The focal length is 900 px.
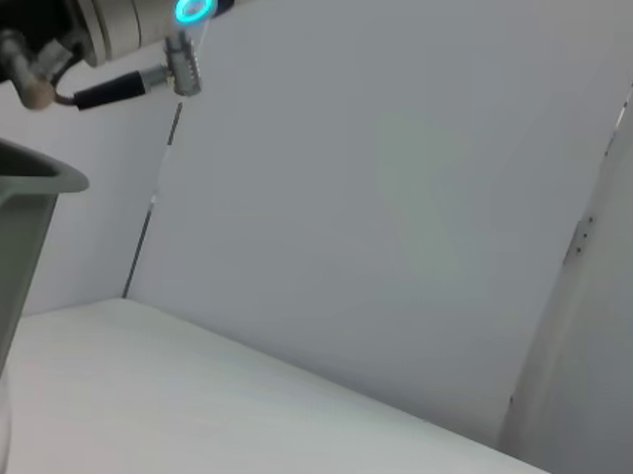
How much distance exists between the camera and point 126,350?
2.405 feet

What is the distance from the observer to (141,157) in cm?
83.3

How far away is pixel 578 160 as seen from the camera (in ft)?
2.601

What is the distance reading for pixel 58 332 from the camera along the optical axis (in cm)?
72.1

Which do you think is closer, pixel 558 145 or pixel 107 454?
pixel 107 454

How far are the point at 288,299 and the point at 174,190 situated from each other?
155mm

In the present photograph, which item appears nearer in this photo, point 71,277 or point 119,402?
point 119,402

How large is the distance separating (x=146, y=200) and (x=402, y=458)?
357 mm

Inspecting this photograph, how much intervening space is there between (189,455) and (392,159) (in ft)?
1.198

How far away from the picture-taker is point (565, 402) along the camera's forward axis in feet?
2.670

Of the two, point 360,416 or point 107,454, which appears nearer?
point 107,454

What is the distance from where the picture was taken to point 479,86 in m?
0.807

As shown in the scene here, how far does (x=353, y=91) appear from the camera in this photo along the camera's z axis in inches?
32.78

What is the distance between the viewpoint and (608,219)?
2.624 ft

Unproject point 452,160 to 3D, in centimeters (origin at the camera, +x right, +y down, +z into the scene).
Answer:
(12.1, -6.8, 81.5)

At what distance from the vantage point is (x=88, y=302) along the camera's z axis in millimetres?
826

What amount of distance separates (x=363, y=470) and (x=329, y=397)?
5.65 inches

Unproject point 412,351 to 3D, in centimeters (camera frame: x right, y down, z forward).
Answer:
(8.8, 10.6, 83.0)

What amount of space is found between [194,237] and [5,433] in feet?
1.301

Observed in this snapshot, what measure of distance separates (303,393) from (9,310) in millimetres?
524

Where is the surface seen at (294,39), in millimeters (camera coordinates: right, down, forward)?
(-21, -183, 843)
